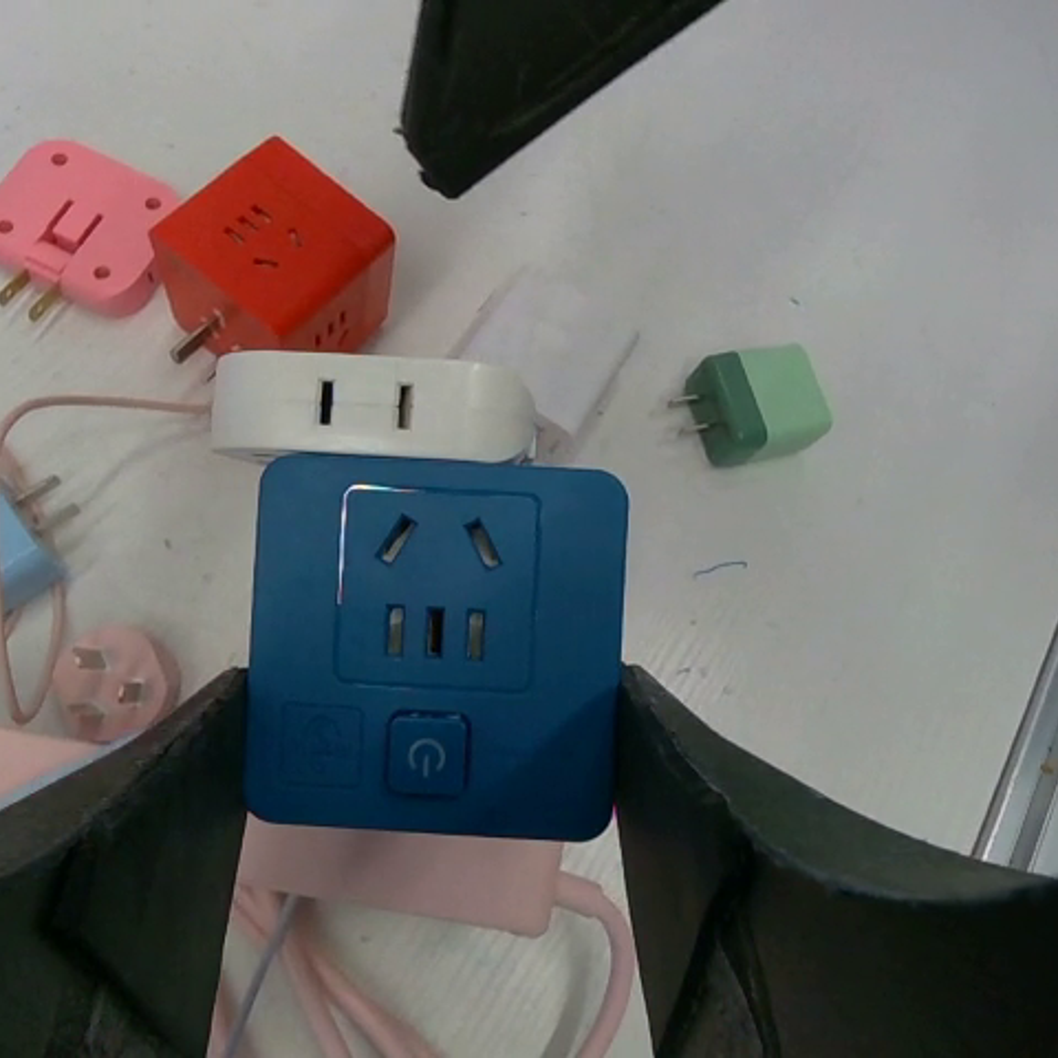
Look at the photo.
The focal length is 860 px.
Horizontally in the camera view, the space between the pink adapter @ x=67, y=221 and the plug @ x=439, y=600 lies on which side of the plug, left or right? Left.
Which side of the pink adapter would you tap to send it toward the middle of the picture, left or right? Left.
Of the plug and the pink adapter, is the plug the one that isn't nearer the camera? No.
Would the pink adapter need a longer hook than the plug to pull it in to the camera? Yes.
